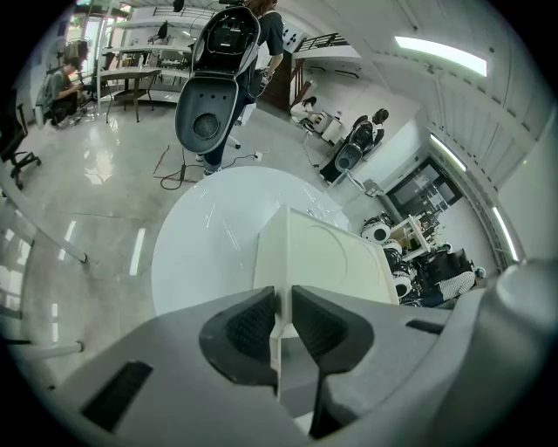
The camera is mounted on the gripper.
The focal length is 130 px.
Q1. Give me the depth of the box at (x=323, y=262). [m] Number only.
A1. 0.16

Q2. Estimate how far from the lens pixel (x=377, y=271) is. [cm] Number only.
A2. 21

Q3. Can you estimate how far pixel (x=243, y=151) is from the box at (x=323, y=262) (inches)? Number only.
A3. 71

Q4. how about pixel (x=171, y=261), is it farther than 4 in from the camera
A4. Yes.

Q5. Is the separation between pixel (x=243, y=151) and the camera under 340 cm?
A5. Yes.

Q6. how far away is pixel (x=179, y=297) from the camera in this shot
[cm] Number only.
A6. 13

